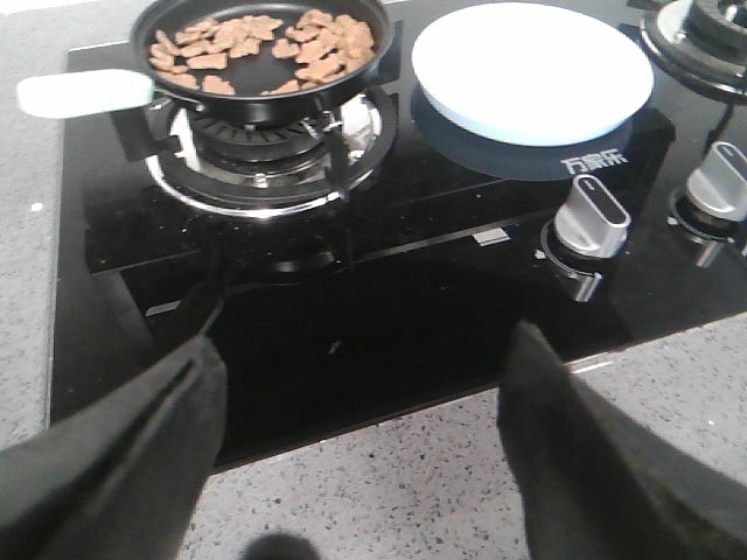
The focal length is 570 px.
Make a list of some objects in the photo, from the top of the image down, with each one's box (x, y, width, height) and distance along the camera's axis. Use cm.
black gas stove: [50, 0, 697, 467]; 34.2 cm
black frying pan: [131, 0, 262, 124]; 37.0 cm
white plate: [412, 2, 242, 144]; 47.3 cm
brown food piece: [338, 22, 36, 36]; 38.7 cm
brown food piece: [285, 26, 36, 17]; 39.8 cm
brown food piece: [316, 28, 25, 21]; 39.3 cm
brown food piece: [155, 29, 24, 27]; 37.9 cm
brown food piece: [174, 29, 28, 17]; 39.3 cm
brown food piece: [229, 37, 31, 21]; 38.8 cm
brown food piece: [272, 38, 28, 22]; 38.5 cm
brown food piece: [180, 38, 31, 20]; 38.8 cm
brown food piece: [295, 40, 38, 23]; 38.3 cm
brown food piece: [149, 43, 24, 19]; 37.1 cm
brown food piece: [187, 52, 41, 18]; 37.6 cm
brown food piece: [294, 57, 48, 25]; 36.8 cm
brown food piece: [148, 57, 27, 15]; 36.1 cm
brown food piece: [159, 72, 39, 18]; 36.0 cm
brown food piece: [202, 75, 34, 19]; 36.1 cm
brown food piece: [261, 79, 39, 17]; 35.8 cm

